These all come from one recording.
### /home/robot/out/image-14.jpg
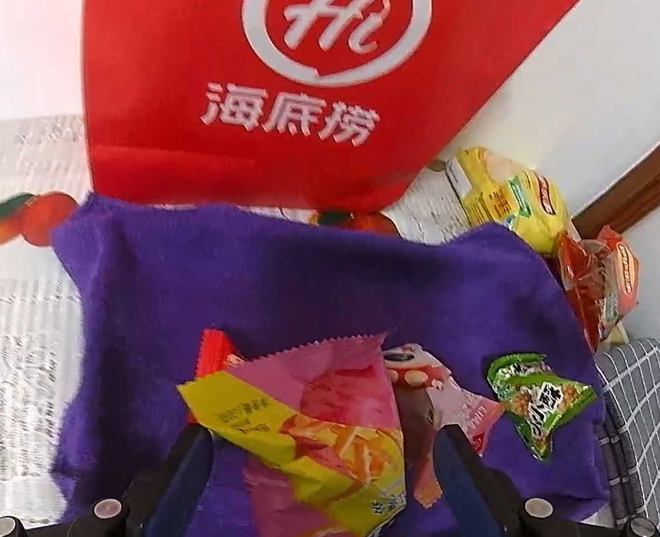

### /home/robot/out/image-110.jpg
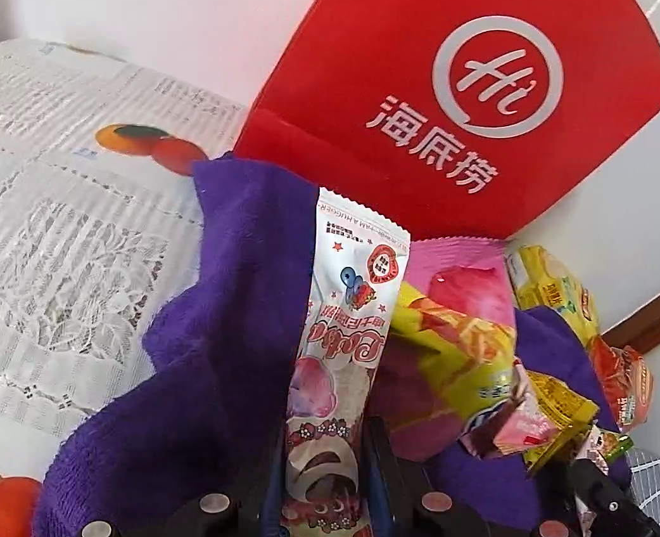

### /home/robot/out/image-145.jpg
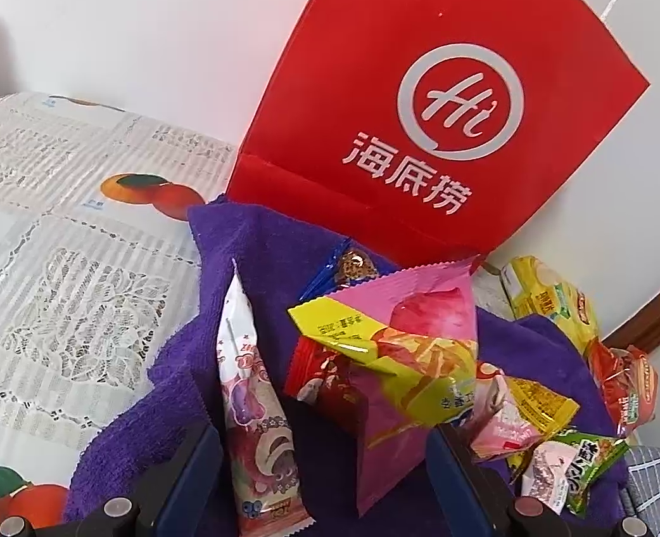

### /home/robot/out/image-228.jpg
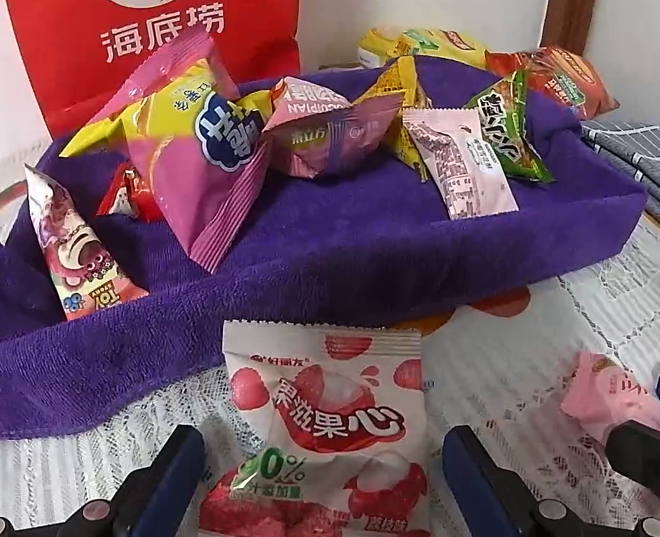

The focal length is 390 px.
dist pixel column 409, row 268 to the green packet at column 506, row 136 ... 137 mm
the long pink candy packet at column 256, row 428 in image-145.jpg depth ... 142 mm
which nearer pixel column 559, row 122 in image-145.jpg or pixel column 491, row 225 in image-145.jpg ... pixel column 559, row 122 in image-145.jpg
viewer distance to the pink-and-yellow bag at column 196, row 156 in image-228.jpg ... 147 mm
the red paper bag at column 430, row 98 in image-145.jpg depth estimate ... 226 mm
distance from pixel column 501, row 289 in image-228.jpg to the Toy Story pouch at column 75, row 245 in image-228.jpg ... 185 mm
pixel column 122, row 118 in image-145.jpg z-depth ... 321 mm
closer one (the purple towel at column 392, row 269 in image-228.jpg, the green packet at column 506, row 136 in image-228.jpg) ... the purple towel
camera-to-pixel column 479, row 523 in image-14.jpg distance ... 70 mm
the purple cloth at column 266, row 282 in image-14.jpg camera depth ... 224 mm
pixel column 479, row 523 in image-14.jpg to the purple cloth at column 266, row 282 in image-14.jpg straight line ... 177 mm
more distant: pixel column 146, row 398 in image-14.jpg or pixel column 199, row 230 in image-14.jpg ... pixel column 199, row 230 in image-14.jpg
